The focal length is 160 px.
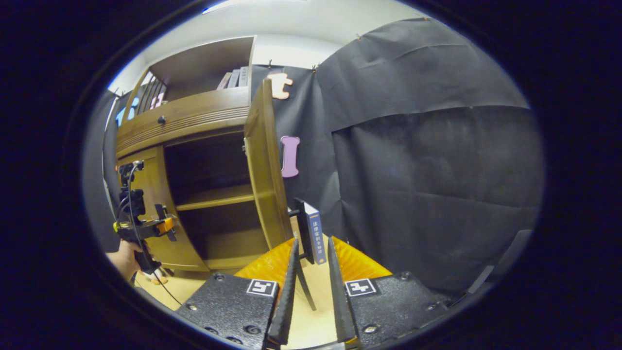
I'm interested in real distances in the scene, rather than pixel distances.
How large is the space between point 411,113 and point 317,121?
79.2cm

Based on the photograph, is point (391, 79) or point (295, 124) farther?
point (295, 124)

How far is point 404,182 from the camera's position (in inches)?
24.44

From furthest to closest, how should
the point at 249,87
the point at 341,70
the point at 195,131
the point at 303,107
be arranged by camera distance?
the point at 303,107
the point at 341,70
the point at 249,87
the point at 195,131

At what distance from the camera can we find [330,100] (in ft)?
3.45

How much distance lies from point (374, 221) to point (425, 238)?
348 mm

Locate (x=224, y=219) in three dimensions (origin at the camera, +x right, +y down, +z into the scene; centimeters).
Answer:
(-46.3, 24.7, 70.6)

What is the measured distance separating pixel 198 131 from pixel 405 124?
757 mm

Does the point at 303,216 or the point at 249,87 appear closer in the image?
the point at 303,216

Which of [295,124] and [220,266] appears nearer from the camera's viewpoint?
[220,266]

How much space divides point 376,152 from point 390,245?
594mm

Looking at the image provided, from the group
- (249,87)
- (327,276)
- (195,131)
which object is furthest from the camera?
(327,276)

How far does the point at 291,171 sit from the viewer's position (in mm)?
1111

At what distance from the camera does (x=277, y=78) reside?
105.8 cm

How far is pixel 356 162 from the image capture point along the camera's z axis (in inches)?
36.35

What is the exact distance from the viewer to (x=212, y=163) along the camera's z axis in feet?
2.15

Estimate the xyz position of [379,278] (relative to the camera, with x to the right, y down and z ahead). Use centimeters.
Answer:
(3.7, 6.2, 6.4)

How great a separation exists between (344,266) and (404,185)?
2.180ft

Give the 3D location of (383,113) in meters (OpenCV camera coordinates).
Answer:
(0.348, -0.359, 0.640)

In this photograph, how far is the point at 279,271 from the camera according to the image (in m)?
0.09

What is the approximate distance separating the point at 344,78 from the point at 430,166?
82.6 cm

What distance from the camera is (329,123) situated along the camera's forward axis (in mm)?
1121

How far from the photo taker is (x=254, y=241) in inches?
24.53
